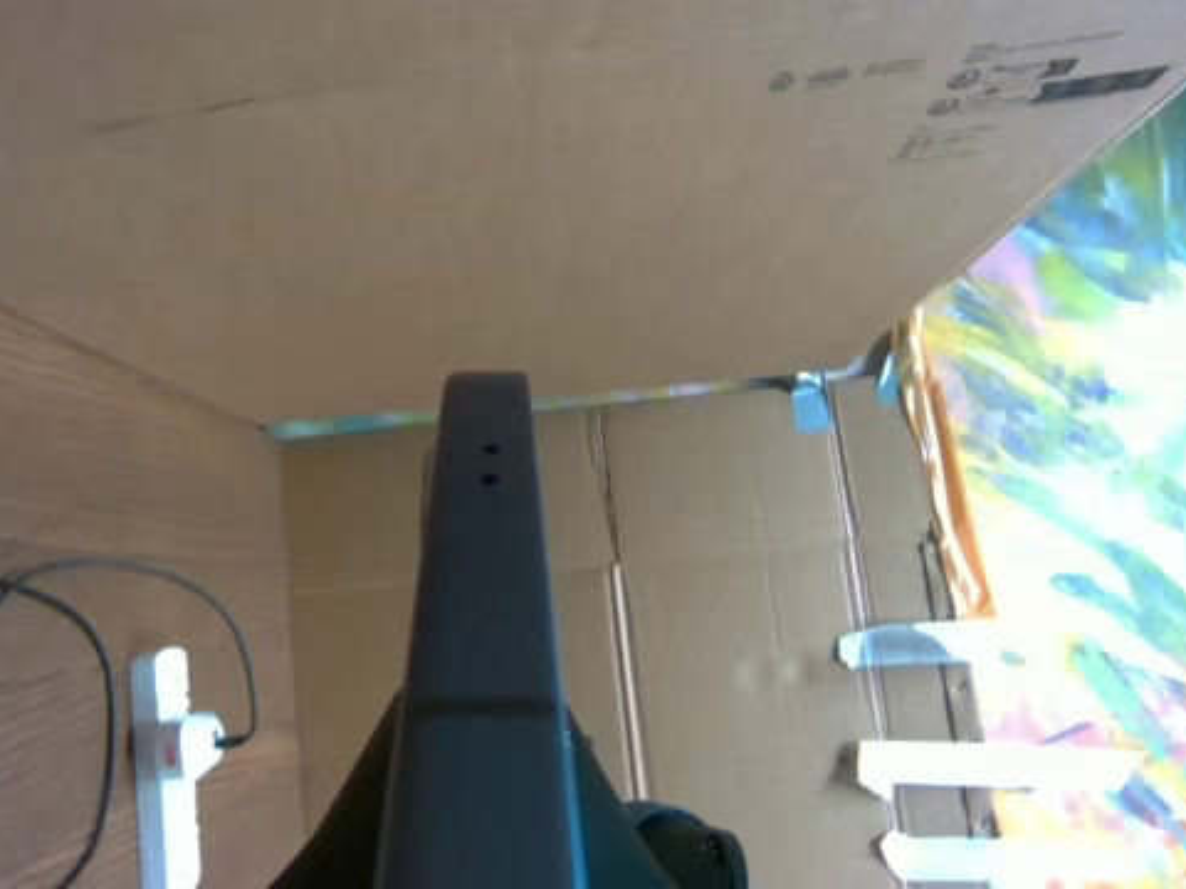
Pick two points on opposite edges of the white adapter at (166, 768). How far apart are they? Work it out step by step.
Actual span: about 6.0 cm
Opposite edges: (136, 770), (211, 766)
Span in pixels = sqrt((211 - 136)^2 + (770 - 766)^2) = 75 px
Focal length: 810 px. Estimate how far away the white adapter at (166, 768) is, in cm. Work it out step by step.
Distance from the camera = focal length * actual span / span in pixels = 810 * 6.0 / 75 = 64.8 cm
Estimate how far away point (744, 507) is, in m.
1.040
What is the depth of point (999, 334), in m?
1.042
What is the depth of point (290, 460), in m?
1.121
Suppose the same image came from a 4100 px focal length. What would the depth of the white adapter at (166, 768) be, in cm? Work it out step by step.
Distance from the camera = focal length * actual span / span in pixels = 4100 * 6.0 / 75 = 328.0 cm
